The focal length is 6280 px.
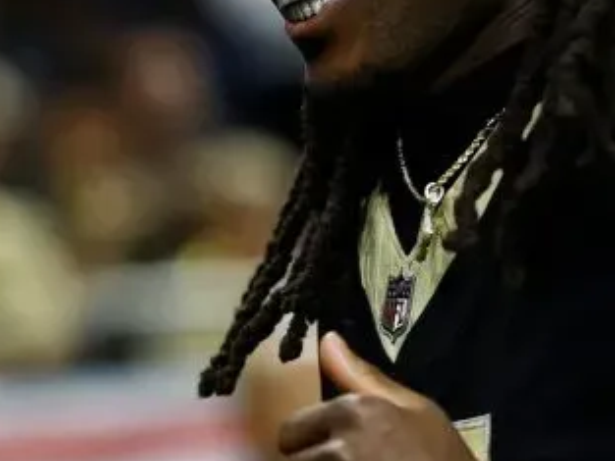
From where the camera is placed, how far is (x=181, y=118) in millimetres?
16859

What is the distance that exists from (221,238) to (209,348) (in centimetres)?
56

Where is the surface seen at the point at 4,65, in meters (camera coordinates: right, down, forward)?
(-0.87, -0.47, 18.06)

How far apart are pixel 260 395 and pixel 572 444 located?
232 inches

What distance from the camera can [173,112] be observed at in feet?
55.3

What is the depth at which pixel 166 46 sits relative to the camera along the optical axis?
17031mm

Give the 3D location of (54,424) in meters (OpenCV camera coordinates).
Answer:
(-0.56, 0.43, 13.78)

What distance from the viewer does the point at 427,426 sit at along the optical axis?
4751 millimetres

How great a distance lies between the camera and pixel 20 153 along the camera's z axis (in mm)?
17091

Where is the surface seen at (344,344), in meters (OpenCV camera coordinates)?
(0.03, 0.09, 5.06)

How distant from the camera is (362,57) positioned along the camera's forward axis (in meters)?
5.27

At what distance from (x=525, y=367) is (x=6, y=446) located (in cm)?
868

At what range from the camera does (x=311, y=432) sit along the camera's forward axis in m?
4.76

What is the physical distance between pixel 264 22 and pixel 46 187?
1677 millimetres

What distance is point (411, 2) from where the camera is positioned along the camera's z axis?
525 centimetres

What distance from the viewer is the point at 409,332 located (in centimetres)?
536
